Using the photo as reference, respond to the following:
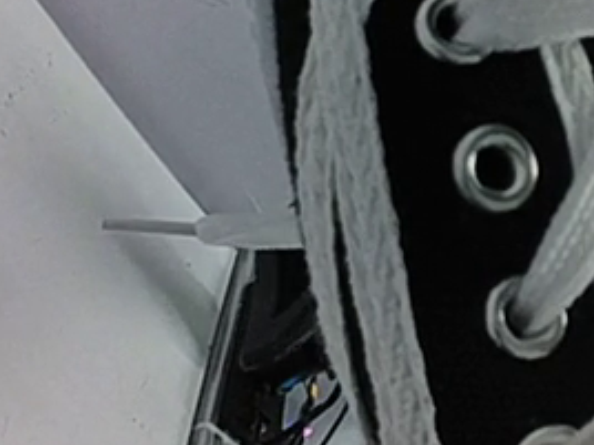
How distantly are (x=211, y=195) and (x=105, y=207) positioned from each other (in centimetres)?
18.9

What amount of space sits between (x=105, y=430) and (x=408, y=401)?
50.1cm

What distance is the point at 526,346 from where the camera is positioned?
7.6 cm

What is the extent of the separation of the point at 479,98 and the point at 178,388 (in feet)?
1.939

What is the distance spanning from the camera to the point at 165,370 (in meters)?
0.631

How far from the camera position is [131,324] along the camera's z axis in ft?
2.048

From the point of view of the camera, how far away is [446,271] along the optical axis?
77 millimetres

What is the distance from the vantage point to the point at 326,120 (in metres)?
0.079

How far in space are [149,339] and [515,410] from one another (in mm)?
583

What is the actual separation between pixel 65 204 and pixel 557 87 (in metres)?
0.587

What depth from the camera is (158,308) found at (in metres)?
0.665

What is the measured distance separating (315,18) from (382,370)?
3.8 centimetres

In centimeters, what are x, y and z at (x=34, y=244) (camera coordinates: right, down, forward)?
(-20.3, 2.1, 56.4)

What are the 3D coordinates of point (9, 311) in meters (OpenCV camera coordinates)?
(-0.203, 0.066, 0.510)

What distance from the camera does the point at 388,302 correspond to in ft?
0.255

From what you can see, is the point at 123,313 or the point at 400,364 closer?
the point at 400,364

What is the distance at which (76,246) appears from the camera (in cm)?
60.7

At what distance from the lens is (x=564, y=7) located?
7.4 centimetres

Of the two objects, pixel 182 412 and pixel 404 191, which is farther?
pixel 182 412

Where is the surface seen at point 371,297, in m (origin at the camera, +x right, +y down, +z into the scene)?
(0.008, 0.008, 0.078)
